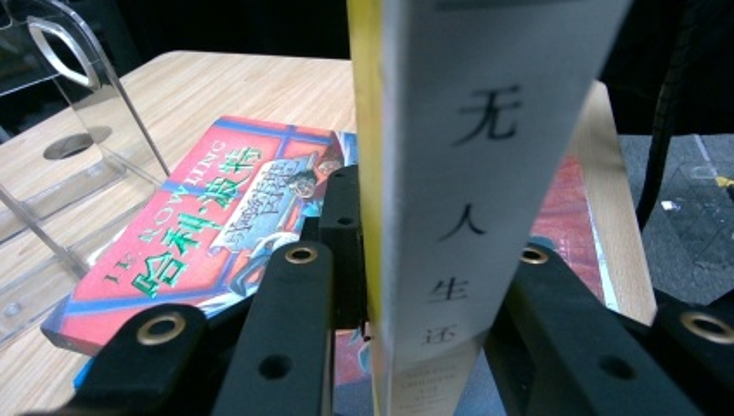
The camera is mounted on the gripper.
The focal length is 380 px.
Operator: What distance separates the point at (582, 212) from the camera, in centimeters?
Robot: It's 19.1 cm away.
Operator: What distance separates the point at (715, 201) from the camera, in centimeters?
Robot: It's 121.4 cm away.
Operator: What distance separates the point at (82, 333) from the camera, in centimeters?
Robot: It's 16.4 cm away.
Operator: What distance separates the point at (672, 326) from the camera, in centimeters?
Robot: It's 6.0 cm away.
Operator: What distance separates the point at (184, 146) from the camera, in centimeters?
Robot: It's 36.8 cm away.
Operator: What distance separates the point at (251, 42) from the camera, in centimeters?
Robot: It's 130.7 cm away.
